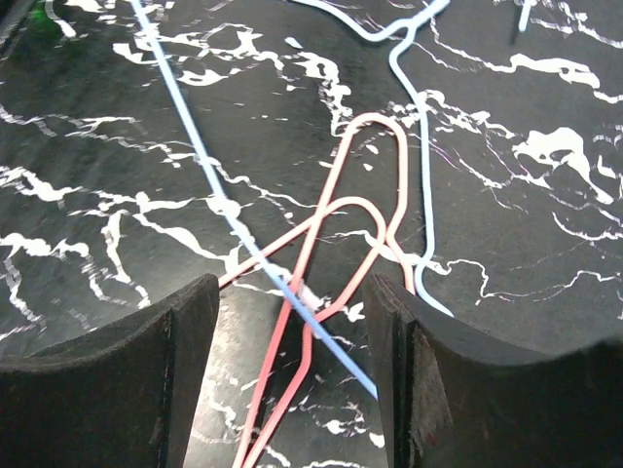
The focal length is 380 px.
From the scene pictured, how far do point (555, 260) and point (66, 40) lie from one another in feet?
1.096

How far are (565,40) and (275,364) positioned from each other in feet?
0.853

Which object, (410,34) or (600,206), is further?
(410,34)

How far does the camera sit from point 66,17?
261 mm

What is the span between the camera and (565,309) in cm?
19.6

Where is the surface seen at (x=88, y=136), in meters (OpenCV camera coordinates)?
(-0.140, -0.063, 0.236)

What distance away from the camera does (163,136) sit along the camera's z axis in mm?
233

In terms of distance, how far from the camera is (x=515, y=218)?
209mm

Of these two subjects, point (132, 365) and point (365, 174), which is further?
point (365, 174)

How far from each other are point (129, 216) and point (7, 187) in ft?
0.270

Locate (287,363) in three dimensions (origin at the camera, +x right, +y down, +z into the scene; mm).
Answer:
(-13, 64, 196)

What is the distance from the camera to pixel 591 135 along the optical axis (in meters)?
0.219

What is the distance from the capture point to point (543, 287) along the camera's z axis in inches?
7.84

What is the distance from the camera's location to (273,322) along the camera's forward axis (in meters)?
0.202

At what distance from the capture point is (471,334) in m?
0.085

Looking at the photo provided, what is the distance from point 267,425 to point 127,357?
136mm

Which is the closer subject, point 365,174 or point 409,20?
point 365,174
